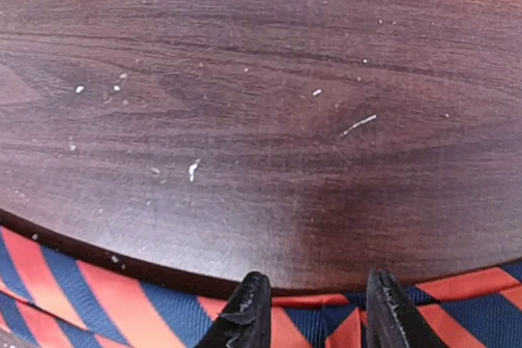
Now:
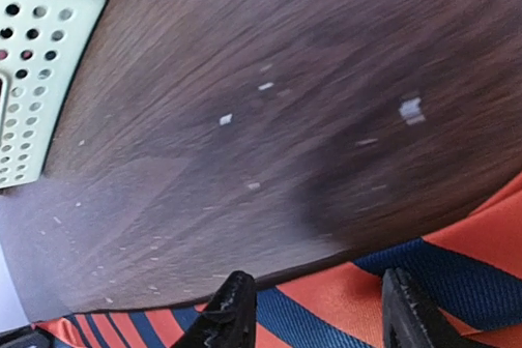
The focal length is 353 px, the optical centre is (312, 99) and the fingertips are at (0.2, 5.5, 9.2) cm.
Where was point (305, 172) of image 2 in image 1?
[108, 162]
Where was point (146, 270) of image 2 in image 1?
out of view
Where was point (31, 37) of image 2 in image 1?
out of view
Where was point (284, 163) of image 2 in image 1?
[99, 147]
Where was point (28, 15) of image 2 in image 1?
out of view
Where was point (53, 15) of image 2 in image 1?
out of view
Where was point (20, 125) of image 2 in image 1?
out of view
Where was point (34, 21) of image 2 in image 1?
out of view
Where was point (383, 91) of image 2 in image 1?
[183, 147]
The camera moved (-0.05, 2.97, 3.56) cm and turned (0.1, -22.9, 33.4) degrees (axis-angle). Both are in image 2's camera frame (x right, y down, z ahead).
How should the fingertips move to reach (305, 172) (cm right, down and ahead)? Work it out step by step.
In image 1: (108, 162)
Lens distortion: too large to triangulate
Estimated depth ~ 11.0 cm
Right of the camera = (x - centre x) * depth / focal length = (305 - 312) * 11.0 / 353 = -0.2 cm
Down from the camera = (y - centre y) * depth / focal length = (172 - 99) * 11.0 / 353 = 2.3 cm
From the fingertips = (right, down, depth) - fingertips = (-0.2, 2.3, 11.0) - (0.2, 5.5, 9.2) = (-0.4, -3.2, 1.8) cm
Would the fingertips close on that exact spot? no
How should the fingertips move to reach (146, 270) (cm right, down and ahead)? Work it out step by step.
In image 1: out of view, so can't triangulate
Estimated depth ~ 15.8 cm
Right of the camera ~ -8.8 cm
Down from the camera ~ 9.1 cm
From the fingertips = (right, down, depth) - fingertips = (-8.8, 9.1, 15.8) - (0.2, 5.5, 9.2) = (-9.0, 3.6, 6.6) cm
Would the fingertips close on that exact spot? no
